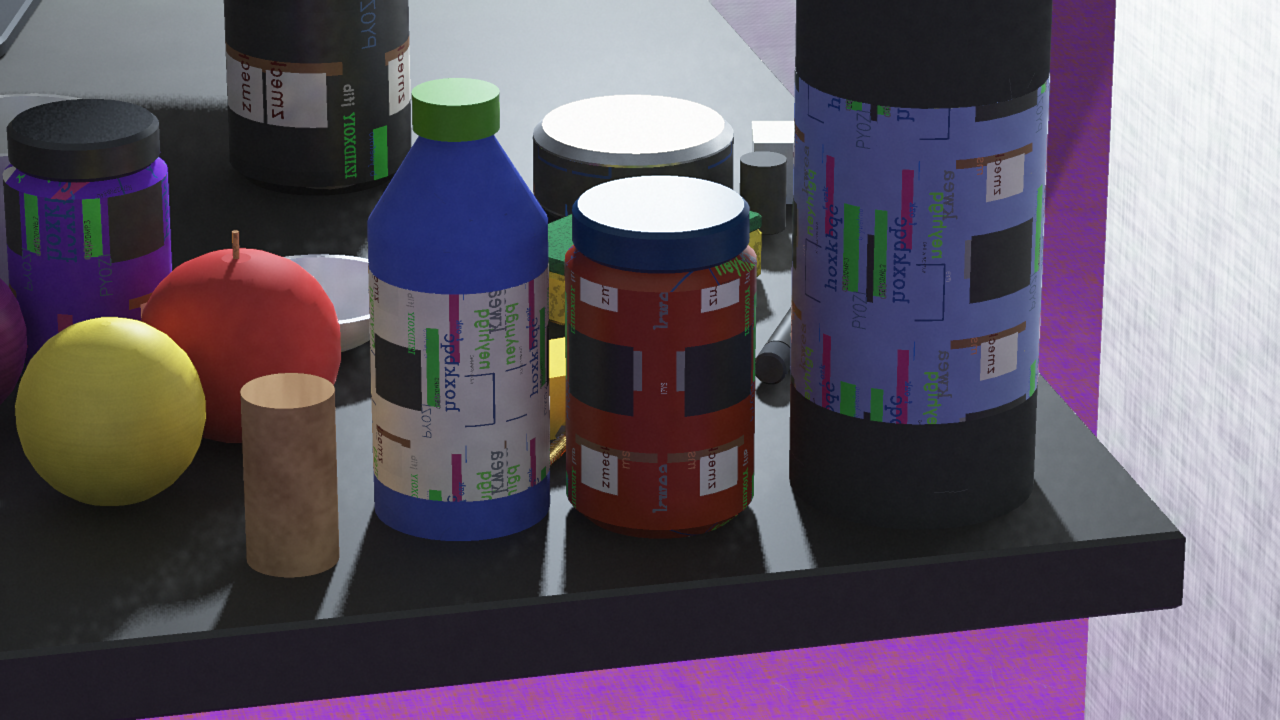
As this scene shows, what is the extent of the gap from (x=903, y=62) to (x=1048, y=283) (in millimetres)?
2776

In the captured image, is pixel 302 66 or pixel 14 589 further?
pixel 302 66

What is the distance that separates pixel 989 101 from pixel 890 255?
0.06 m

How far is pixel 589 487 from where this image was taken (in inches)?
57.28

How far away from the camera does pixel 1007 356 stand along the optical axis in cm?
145.2

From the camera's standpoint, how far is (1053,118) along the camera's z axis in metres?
4.64

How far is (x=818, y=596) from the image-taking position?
1.44 metres

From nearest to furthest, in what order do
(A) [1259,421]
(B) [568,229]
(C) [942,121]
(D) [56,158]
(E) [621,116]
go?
(C) [942,121], (D) [56,158], (B) [568,229], (E) [621,116], (A) [1259,421]

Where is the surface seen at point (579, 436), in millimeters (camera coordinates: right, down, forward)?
(-21, 27, 1453)

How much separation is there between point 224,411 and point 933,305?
263 mm

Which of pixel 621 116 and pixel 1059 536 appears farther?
pixel 621 116

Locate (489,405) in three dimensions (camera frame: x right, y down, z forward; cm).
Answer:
(-5.2, 1.6, 143.8)

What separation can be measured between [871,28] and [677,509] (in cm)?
18.1

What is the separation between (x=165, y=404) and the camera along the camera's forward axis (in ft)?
4.76

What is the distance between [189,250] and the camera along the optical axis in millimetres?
1724

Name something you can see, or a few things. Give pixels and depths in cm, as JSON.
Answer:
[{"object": "bottle", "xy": [459, 328], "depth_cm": 142.5}, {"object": "ball", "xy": [110, 411], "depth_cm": 144.3}]

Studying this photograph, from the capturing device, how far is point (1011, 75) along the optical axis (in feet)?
4.63

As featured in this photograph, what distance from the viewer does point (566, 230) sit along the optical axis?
166.7 cm
